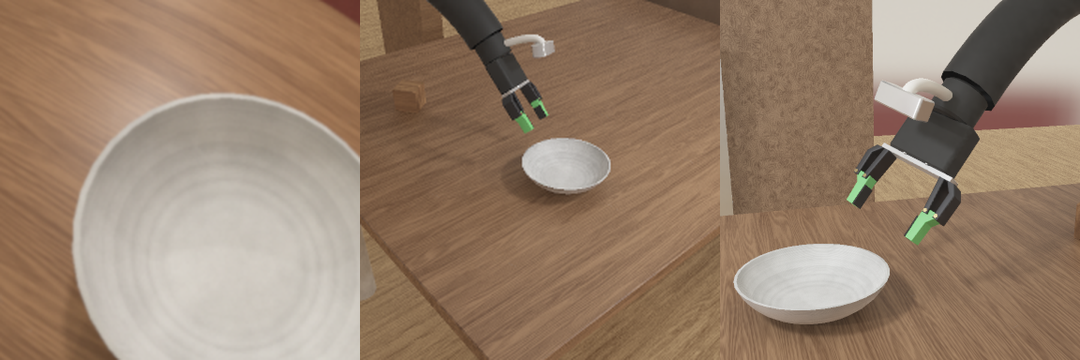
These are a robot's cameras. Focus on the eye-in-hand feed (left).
Is the bowl at (237, 257) at a shallower depth than the spot at (114, 287)?
(1) Yes
(2) No
-> 2
The spot at (33, 17) and the spot at (137, 128): which of them is farther from the lens?
(1) the spot at (33, 17)
(2) the spot at (137, 128)
-> 1
If I'm looking through this camera, how far away is the spot at (3, 339)?
(1) 40.0 cm
(2) 19.3 cm
-> 2
I need to know if the spot at (258, 74) is closer than 15 cm to the camera.
(1) Yes
(2) No
-> 2
Range to the spot at (135, 80)?
(1) 15.6 cm
(2) 28.2 cm
(3) 4.8 cm
(4) 8.6 cm
-> 2
How far from the camera would you say the spot at (266, 53) is?
(1) 31.7 cm
(2) 69.3 cm
(3) 151.5 cm
-> 1
How far do you reckon the spot at (137, 128) is from the bowl at (237, 257)?
(1) 4.4 cm
(2) 8.8 cm
-> 2
Now find how far the spot at (266, 53) is from the spot at (3, 339).
(1) 26.6 cm
(2) 14.9 cm
-> 1
